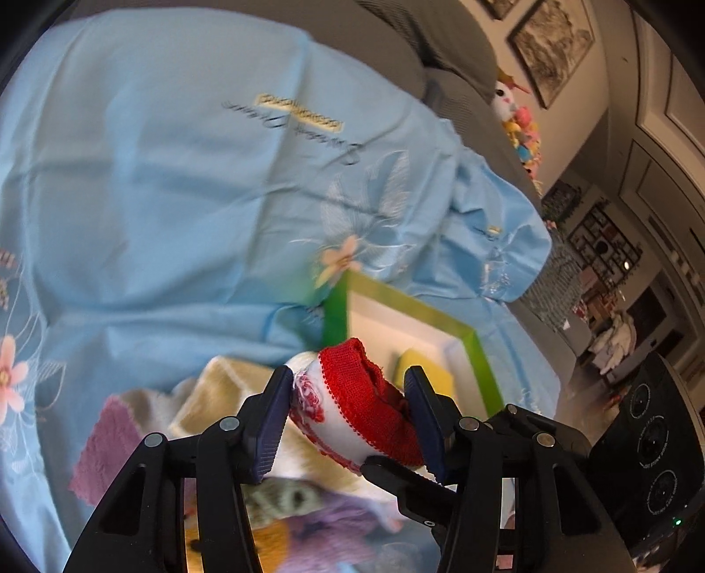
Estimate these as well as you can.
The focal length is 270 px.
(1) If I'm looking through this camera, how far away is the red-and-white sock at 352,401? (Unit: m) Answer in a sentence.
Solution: In this image, the depth of the red-and-white sock at 352,401 is roughly 0.102 m.
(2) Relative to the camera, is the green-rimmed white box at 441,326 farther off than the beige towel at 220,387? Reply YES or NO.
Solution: YES
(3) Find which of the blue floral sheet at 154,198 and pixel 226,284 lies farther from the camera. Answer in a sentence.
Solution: Between the blue floral sheet at 154,198 and pixel 226,284, the one lying at greater depth is pixel 226,284.
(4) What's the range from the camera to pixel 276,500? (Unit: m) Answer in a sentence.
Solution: The distance between the lens and pixel 276,500 is 0.153 m.
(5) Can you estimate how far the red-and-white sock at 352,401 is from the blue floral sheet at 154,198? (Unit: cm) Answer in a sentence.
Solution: The distance of the blue floral sheet at 154,198 from the red-and-white sock at 352,401 is about 24.4 cm.
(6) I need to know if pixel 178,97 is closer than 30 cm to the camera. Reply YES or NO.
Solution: YES
